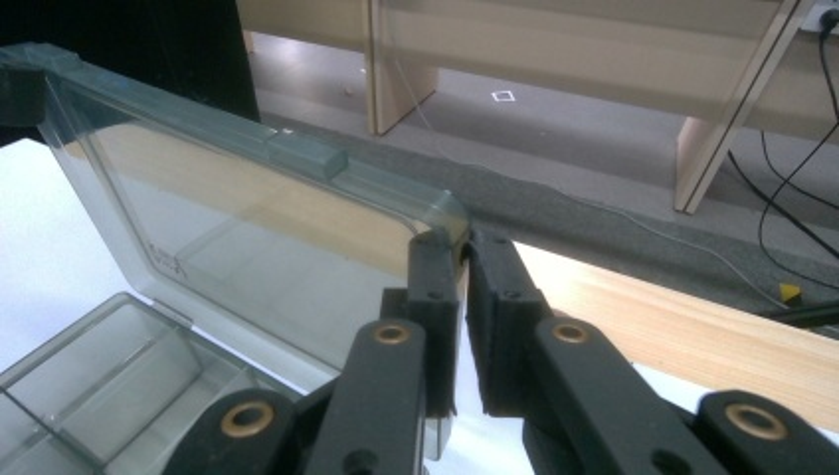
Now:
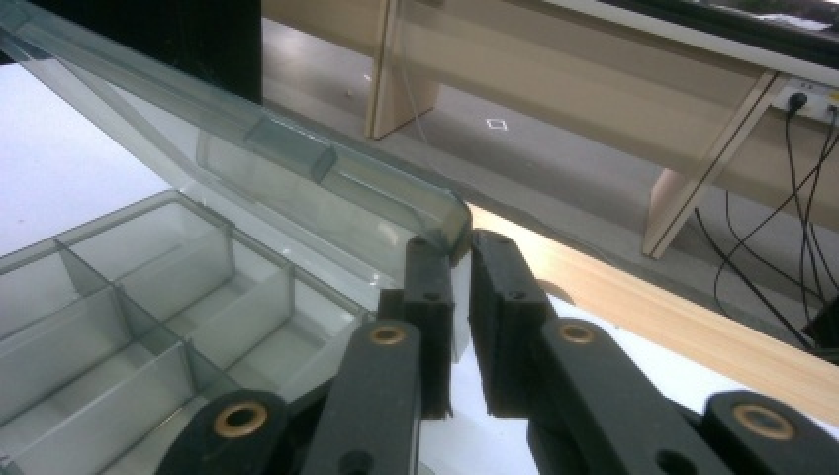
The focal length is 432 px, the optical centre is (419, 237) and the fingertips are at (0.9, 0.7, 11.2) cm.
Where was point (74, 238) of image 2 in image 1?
[12, 377]
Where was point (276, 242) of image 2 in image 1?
[235, 342]
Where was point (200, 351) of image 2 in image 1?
out of view
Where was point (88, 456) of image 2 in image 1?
out of view
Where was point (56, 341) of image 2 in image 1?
out of view
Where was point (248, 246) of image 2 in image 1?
[206, 347]
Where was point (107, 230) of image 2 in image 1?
[51, 358]
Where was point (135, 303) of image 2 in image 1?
[81, 444]
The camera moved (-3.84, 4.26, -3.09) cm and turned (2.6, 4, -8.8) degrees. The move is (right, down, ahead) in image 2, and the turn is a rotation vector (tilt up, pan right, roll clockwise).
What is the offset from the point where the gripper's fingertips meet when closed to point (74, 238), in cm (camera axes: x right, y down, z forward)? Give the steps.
In image 1: (12, 377)
Lens distortion: small
With the camera's turn undone = (12, 377) rotated by (-2.6, -4, 8.8) degrees = (-75, 338)
Parallax in x = -75 - 74 = -149 px
Pixels from centre = -75 - 419 = -494 px
Depth = (focal length · move right - pixels from centre · move ahead) / parallax = (432 · (-3.84) - (-494) · (-3.09)) / (-149) = (-1658.88 - 1526.46) / (-149) = -3185.34 / (-149) = 21.4 cm
Right of the camera ≈ -17.3 cm
Down from the camera ≈ 0.0 cm
From the fingertips = (right, down, depth) - fingertips = (-17.3, 0.0, 21.4) - (0.9, 0.7, 11.2) = (-18.2, -0.7, 10.2) cm
Would closing now pinch that exact spot? no
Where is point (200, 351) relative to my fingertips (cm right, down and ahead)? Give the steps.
In image 1: out of view, so can't triangulate
Depth by eye ≈ 19.3 cm
Right of the camera = (x - centre x) · depth / focal length = (200 - 419) · 19.3 / 432 = -9.8 cm
Down from the camera = (y - centre y) · depth / focal length = (351 - 237) · 19.3 / 432 = 5.1 cm
From the fingertips = (right, down, depth) - fingertips = (-9.8, 5.1, 19.3) - (0.9, 0.7, 11.2) = (-10.7, 4.4, 8.1) cm
Would closing now pinch that exact spot? no
